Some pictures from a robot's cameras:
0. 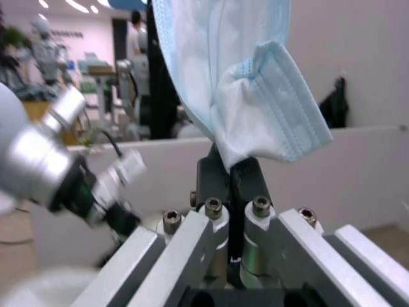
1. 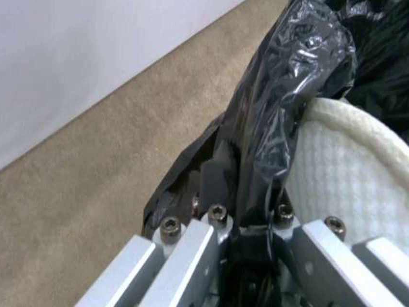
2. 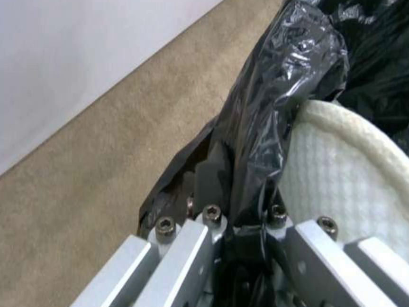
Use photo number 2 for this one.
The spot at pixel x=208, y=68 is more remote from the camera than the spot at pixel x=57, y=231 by 34.1 centimetres.
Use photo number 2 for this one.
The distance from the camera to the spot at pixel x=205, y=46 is 82.5 centimetres.
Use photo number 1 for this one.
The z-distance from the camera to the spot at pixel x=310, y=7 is 12.1 centimetres.
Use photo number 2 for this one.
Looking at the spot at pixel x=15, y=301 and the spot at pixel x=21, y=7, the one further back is the spot at pixel x=15, y=301.
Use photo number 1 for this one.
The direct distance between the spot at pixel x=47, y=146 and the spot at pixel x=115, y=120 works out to 14.9 centimetres.
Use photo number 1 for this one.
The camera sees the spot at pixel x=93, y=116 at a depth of 57.6 centimetres.
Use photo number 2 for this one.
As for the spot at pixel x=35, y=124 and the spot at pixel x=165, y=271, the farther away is the spot at pixel x=35, y=124.
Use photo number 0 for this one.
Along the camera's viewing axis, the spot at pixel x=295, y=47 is 193.1 centimetres out.
